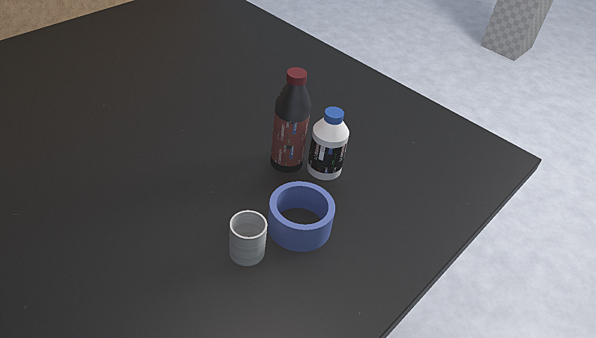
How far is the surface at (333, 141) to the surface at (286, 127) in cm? ~7.6 cm.
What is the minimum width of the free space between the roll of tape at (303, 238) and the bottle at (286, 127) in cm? ~6.9 cm.
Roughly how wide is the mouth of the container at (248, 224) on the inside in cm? ~4.5 cm.
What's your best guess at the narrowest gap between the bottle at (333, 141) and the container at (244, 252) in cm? ~16.7 cm.
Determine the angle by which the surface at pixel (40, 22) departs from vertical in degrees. ~0°.
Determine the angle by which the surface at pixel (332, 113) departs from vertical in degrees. ~88°.
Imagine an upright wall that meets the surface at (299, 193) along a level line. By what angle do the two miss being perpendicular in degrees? ~90°.
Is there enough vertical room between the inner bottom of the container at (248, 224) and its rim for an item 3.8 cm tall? Yes.
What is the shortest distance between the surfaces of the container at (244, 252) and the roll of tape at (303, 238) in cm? ~1.9 cm.
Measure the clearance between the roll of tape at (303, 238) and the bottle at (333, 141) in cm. ~6.4 cm.
